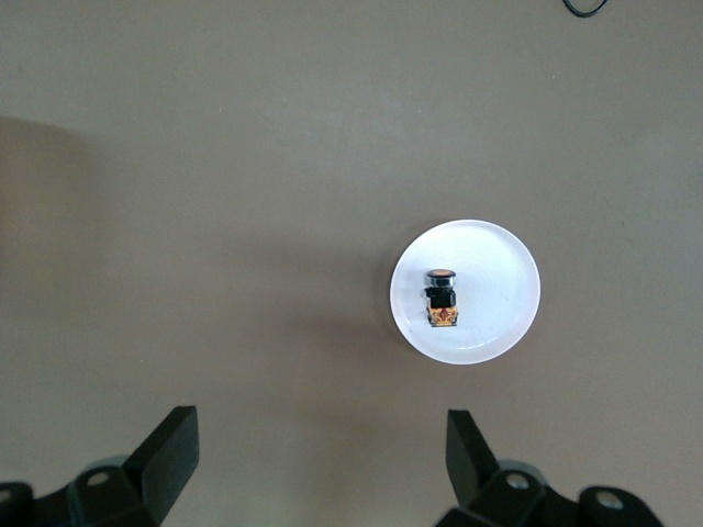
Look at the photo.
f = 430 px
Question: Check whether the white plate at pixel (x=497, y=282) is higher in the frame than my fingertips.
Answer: Yes.

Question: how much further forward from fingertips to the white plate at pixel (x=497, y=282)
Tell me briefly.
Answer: 14.4 inches.

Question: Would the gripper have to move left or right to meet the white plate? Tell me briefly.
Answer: Going by the photo, right.

